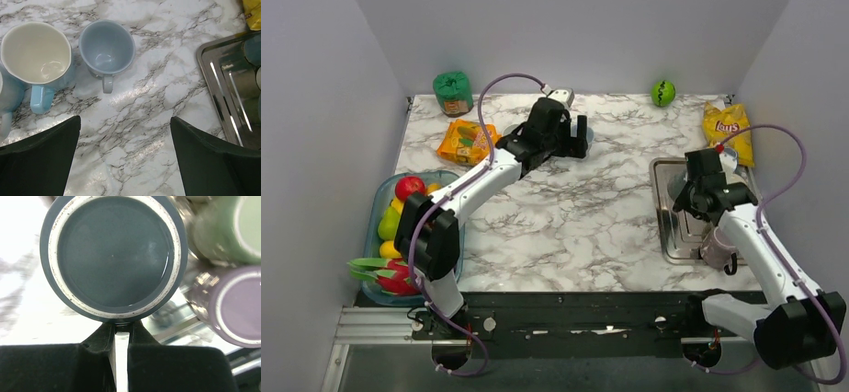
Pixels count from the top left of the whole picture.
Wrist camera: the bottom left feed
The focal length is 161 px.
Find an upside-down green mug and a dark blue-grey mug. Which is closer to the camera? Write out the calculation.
Upside-down green mug: pixel (232, 229), depth ≈ 13.6 cm
Dark blue-grey mug: pixel (112, 253), depth ≈ 9.7 cm
Compare the depths: 9.7 < 13.6
Closer to the camera: dark blue-grey mug
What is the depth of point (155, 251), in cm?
9.7
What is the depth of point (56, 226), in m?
0.087
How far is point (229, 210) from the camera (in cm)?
13.5
